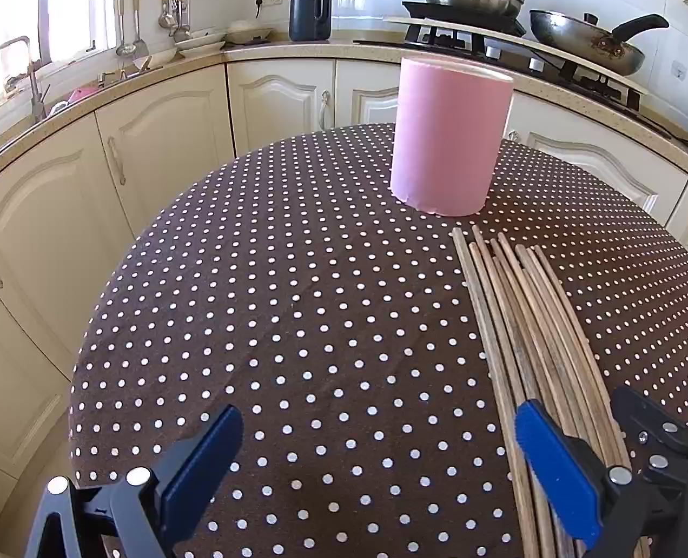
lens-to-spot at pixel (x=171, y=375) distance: 140 millimeters
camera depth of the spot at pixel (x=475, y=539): 87 millimeters
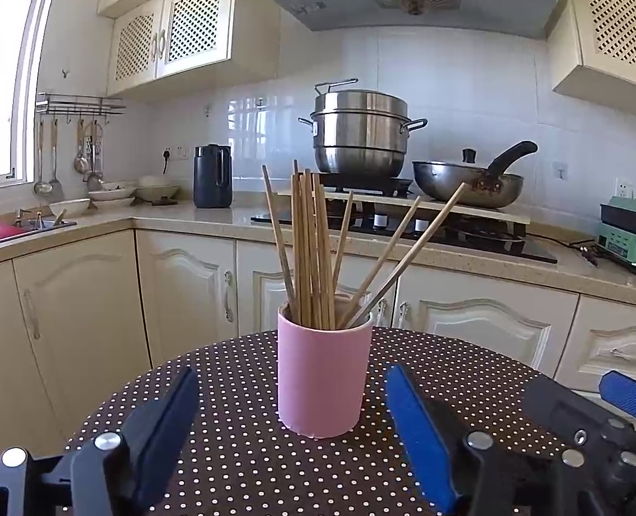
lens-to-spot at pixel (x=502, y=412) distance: 304 millimeters
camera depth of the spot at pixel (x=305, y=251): 313 millimeters
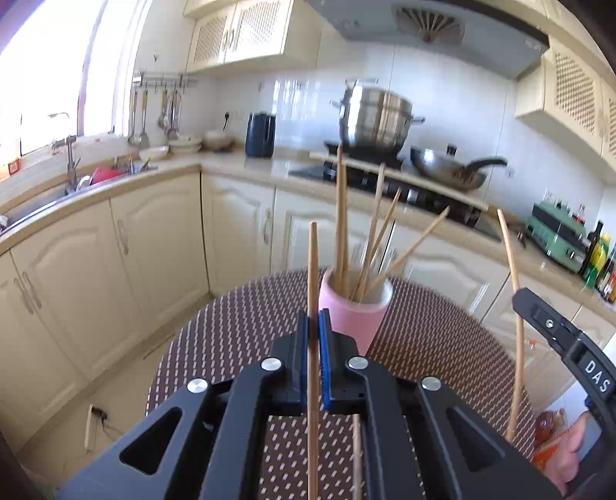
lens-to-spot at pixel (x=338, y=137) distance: 1140 millimeters
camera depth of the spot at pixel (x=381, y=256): 696 millimeters
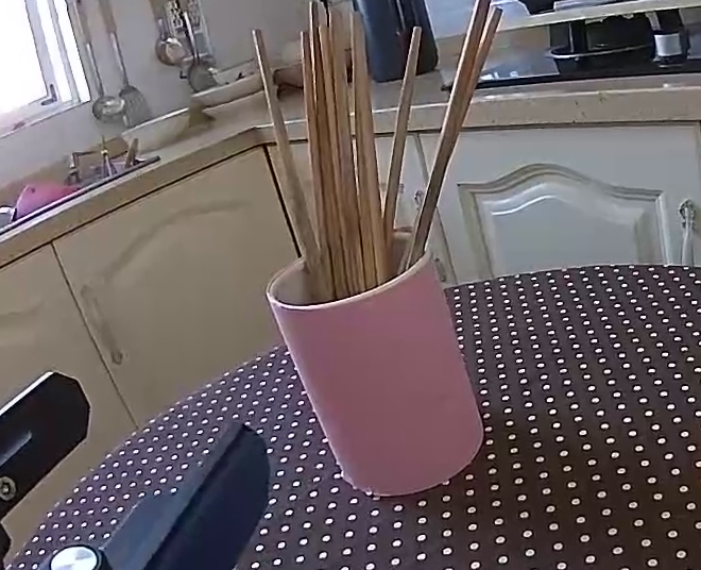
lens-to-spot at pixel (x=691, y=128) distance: 559 millimeters
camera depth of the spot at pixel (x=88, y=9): 1425 millimeters
